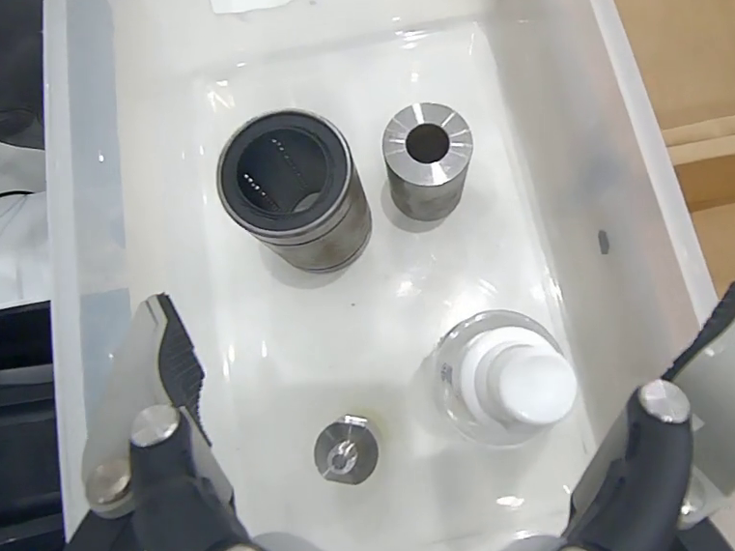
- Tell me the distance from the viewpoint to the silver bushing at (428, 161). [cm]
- 20.6 centimeters
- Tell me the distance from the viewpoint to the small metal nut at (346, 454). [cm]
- 17.2 centimeters
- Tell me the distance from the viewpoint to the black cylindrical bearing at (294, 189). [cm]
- 22.2 centimeters
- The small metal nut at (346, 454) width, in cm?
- 2.4 centimeters
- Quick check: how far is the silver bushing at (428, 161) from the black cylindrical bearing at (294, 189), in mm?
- 67 millimeters
